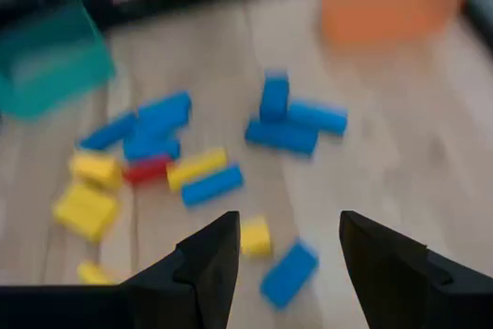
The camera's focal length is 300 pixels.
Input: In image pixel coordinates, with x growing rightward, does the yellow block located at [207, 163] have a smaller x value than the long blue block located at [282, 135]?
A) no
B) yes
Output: B) yes
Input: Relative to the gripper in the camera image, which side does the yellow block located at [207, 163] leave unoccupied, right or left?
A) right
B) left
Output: A) right
